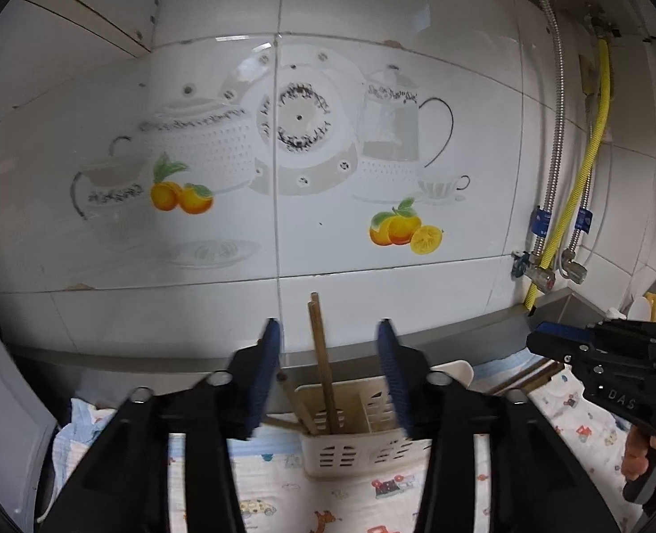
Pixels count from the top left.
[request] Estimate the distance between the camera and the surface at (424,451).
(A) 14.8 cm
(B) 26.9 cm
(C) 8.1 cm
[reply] B
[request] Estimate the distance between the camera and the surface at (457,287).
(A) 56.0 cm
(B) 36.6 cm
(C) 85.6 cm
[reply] B
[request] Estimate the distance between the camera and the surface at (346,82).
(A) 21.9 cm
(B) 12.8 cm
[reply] A
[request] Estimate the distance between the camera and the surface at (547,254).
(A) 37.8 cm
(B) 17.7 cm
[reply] A
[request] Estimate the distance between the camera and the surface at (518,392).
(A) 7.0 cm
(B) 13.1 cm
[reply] A
